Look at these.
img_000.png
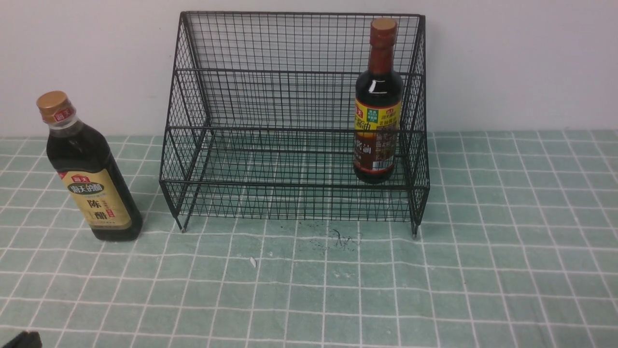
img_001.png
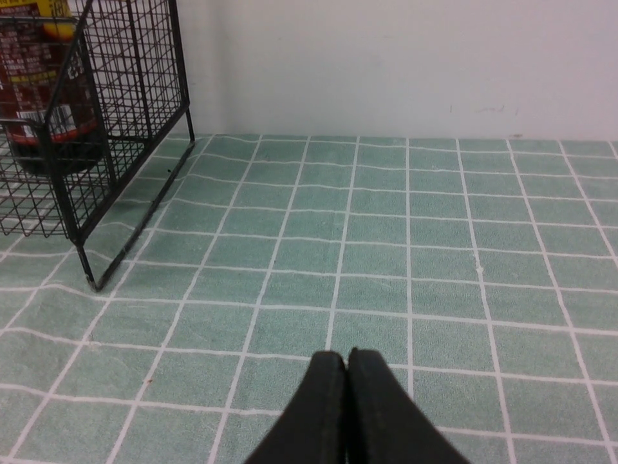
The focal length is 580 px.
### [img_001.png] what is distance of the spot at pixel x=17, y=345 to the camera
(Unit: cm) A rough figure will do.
35 centimeters.

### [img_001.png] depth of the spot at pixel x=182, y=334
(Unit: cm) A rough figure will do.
35 centimeters.

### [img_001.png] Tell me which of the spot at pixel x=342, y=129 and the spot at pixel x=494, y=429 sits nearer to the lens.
The spot at pixel x=494, y=429.

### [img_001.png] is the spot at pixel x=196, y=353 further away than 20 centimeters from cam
Yep.

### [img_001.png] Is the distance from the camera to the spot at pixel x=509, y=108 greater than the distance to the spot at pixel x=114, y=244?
Yep.

